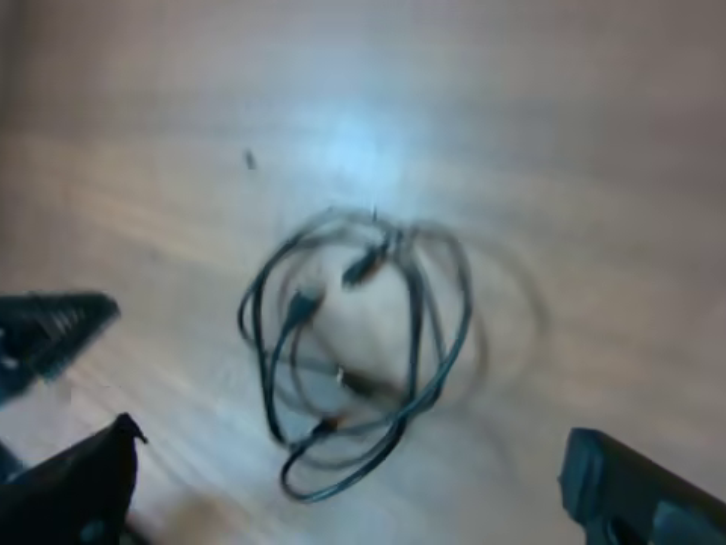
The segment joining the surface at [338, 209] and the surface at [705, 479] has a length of 32.8 cm.
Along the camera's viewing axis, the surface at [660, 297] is 31.2 cm out.
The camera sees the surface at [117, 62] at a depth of 62.9 cm.
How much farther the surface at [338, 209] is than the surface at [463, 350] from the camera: 6.3 cm.
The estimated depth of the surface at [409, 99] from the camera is 40.6 cm.
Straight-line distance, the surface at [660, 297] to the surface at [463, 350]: 13.8 cm.
